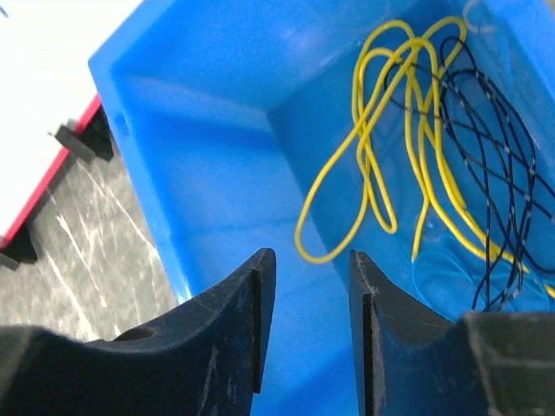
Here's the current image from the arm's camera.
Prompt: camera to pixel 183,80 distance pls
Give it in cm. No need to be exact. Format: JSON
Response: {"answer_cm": 21}

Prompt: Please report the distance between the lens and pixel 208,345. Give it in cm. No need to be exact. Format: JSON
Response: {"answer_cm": 7}

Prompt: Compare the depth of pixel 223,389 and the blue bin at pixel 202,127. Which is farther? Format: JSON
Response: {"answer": "blue bin at pixel 202,127"}

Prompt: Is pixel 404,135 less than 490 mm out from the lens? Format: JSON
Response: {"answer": true}

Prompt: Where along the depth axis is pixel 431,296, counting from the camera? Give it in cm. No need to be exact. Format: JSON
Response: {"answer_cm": 21}

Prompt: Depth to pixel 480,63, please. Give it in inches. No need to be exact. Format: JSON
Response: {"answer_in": 8}

